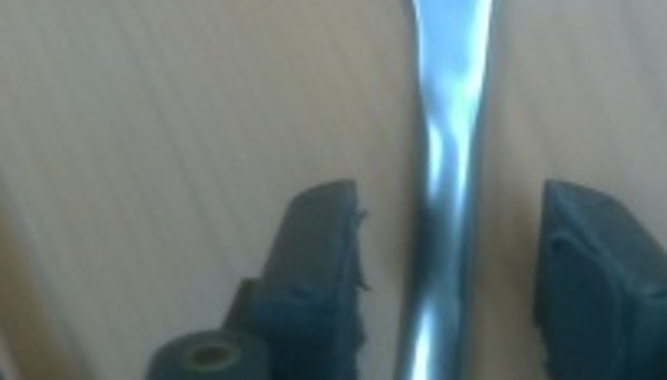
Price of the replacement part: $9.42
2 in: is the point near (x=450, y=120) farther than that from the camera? Yep.
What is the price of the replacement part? $9.42
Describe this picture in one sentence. A shiny, slim metal object lies on a pale wood-grain surface between the two dark jaws of a gripper.
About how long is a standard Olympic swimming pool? An Olympic swimming pool is 50 metres long.
